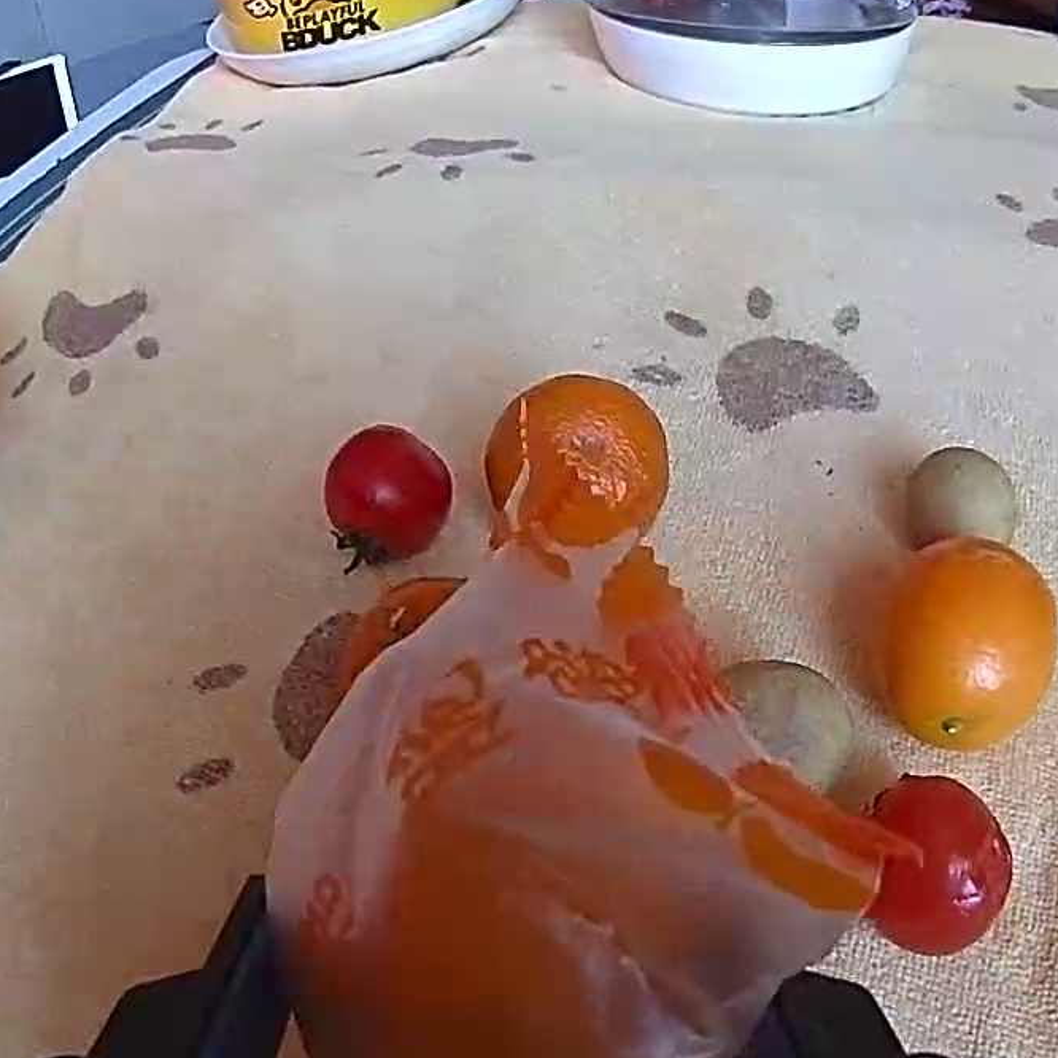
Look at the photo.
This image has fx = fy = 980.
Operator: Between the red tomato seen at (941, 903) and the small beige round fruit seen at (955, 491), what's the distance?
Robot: 95 millimetres.
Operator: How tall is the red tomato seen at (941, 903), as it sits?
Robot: 22 millimetres.
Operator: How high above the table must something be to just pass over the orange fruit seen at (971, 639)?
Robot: 31 millimetres.
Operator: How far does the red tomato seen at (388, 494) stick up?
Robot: 24 millimetres.
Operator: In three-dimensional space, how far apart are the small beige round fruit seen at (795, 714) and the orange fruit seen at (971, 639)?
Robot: 36 millimetres.
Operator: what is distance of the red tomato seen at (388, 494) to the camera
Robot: 211 millimetres.
